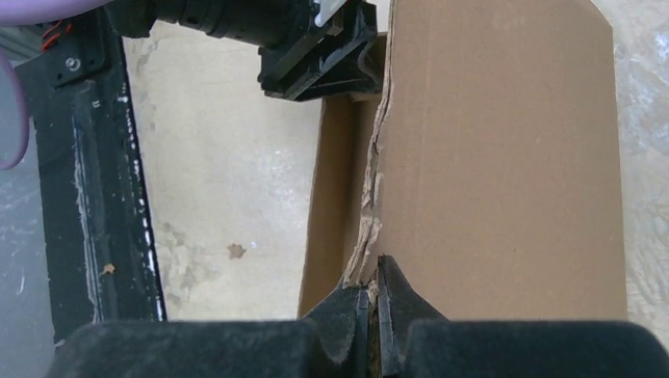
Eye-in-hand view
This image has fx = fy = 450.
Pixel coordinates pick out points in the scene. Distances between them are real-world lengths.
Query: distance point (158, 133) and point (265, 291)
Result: about 19.0 centimetres
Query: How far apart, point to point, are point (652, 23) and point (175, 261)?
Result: about 44.6 centimetres
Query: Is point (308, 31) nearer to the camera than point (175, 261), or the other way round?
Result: point (308, 31)
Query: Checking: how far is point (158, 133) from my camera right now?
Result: about 45.4 centimetres
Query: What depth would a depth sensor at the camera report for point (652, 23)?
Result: about 31.8 centimetres
